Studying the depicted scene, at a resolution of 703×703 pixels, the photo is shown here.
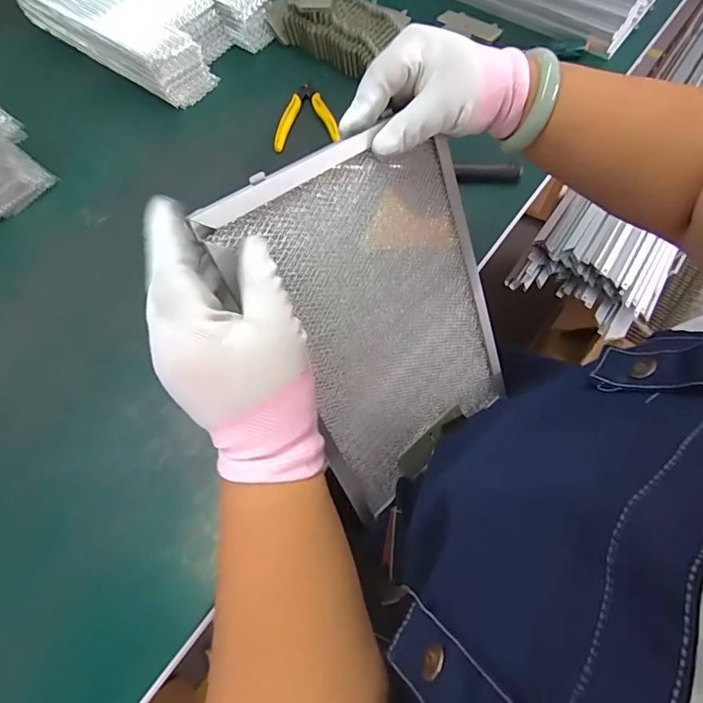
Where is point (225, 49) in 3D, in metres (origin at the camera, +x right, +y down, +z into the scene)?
(-0.174, -0.421, 0.581)

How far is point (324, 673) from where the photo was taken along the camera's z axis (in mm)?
238

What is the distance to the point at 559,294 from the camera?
632 millimetres

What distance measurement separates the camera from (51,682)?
14.78 inches

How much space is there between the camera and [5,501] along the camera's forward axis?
0.43m

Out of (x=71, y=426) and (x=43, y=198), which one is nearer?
(x=71, y=426)

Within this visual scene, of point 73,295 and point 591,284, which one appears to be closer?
point 73,295

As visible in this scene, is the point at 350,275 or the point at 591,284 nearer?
the point at 350,275

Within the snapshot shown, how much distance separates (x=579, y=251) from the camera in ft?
1.89

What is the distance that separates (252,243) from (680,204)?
324 millimetres

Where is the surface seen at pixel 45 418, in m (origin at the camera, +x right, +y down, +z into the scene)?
(-0.297, 0.059, 0.464)

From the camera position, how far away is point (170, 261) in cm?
22.1

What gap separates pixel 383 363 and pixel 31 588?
33.0cm

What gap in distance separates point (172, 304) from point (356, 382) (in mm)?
190

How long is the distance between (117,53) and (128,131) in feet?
0.33

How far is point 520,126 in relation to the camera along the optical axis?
0.31m

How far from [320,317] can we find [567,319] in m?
0.55

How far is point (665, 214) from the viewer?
1.131 feet

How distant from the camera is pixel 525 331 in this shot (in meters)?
0.80

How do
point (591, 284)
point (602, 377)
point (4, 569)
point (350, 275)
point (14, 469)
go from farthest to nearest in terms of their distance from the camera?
point (591, 284) → point (14, 469) → point (4, 569) → point (350, 275) → point (602, 377)

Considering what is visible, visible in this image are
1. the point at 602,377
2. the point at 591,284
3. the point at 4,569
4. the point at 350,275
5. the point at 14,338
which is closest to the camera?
the point at 602,377

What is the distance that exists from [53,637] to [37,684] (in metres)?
0.03

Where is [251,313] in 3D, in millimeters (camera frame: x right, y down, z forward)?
(-53, -23, 242)
